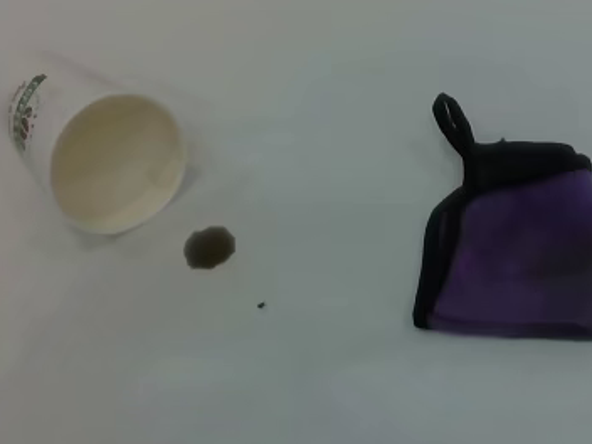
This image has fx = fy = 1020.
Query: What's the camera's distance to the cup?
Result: 63.7 centimetres or so.
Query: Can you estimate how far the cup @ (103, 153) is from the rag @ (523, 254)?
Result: Approximately 27.2 centimetres.
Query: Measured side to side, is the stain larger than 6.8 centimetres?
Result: No.
